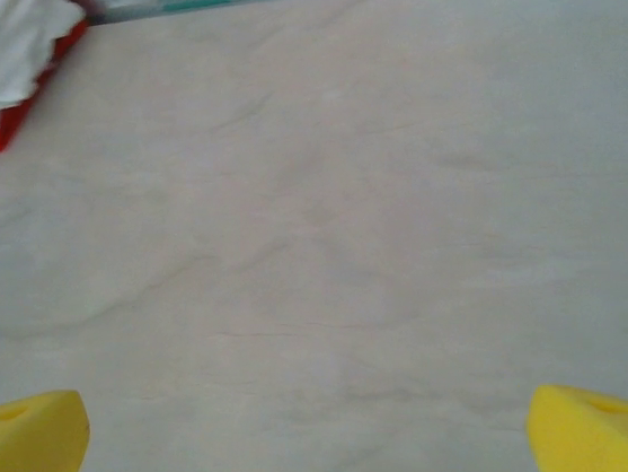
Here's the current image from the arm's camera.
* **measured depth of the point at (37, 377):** 12.5 inches
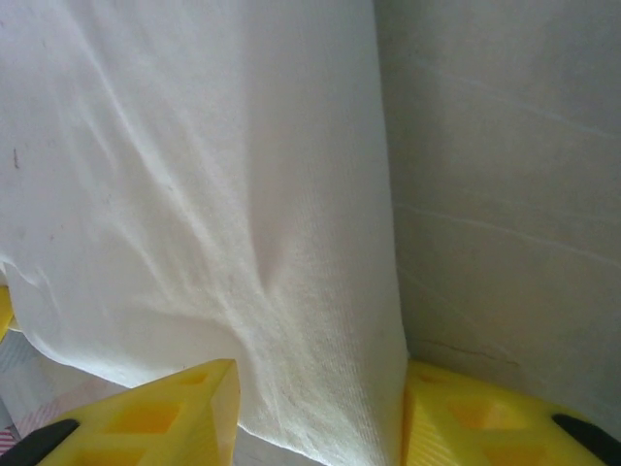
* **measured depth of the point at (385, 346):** 3.2 inches
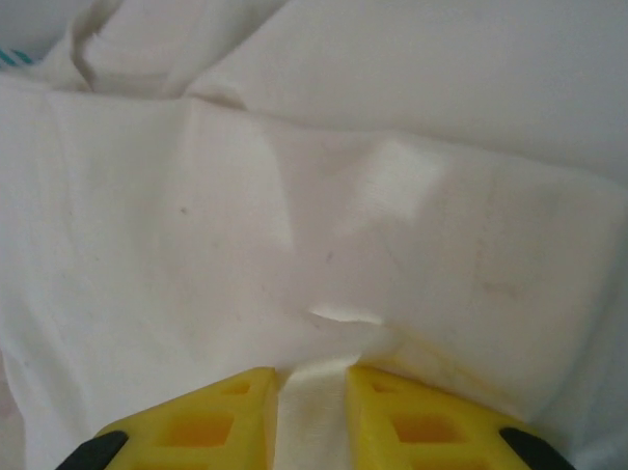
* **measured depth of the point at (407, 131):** 3.9 inches
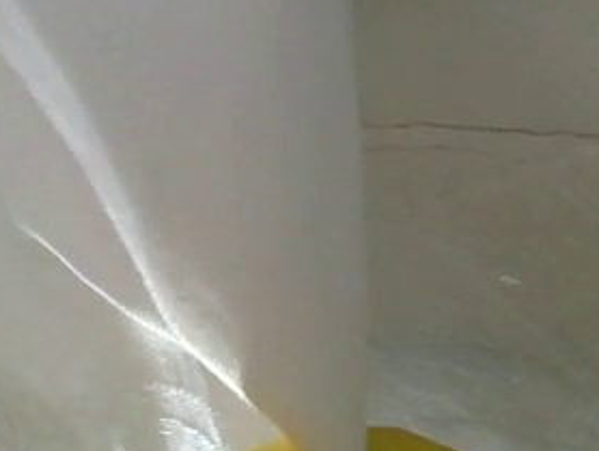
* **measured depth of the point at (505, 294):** 4.0 inches
